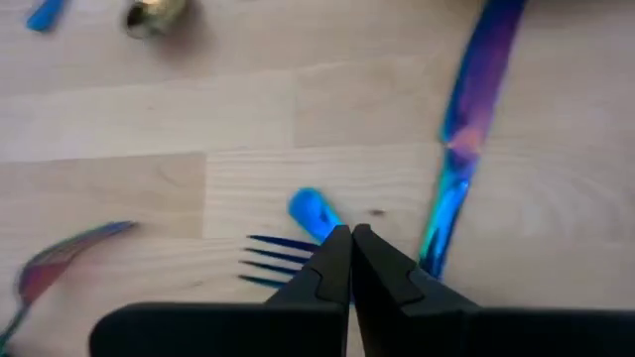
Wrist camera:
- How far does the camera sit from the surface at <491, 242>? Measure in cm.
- Approximately 14.4 centimeters.
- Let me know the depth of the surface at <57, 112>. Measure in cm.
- Approximately 21.7 centimeters.
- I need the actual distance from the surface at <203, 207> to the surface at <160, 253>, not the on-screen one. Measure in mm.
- It comes to 36 millimeters.
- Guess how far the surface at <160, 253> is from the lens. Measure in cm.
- Its depth is about 18.0 centimeters.
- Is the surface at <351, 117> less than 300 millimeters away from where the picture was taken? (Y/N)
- Y
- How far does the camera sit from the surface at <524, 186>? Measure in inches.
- I'd estimate 5.7 inches.
